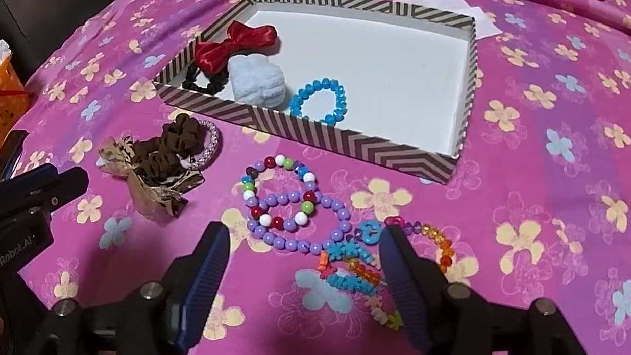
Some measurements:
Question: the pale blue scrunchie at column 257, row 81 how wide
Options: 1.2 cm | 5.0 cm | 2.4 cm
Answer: 5.0 cm

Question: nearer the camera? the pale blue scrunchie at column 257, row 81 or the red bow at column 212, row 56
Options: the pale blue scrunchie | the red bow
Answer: the pale blue scrunchie

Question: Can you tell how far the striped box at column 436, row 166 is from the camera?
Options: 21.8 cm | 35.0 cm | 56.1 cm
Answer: 21.8 cm

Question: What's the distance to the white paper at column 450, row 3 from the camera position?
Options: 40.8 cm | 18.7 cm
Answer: 40.8 cm

